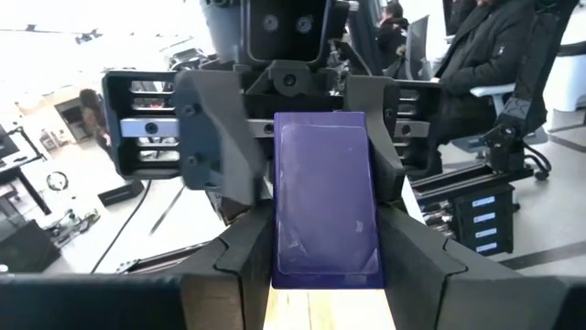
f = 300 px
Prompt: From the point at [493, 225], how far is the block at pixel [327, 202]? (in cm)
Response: From the point at [493, 225] to the block at pixel [327, 202] it is 72.8 centimetres.

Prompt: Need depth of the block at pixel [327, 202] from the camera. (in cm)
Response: The scene depth at the block at pixel [327, 202] is 9.8 centimetres.

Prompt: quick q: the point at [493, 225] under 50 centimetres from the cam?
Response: no

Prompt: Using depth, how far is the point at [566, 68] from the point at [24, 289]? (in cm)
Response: The point at [24, 289] lies at a distance from the point at [566, 68] of about 319.8 centimetres.

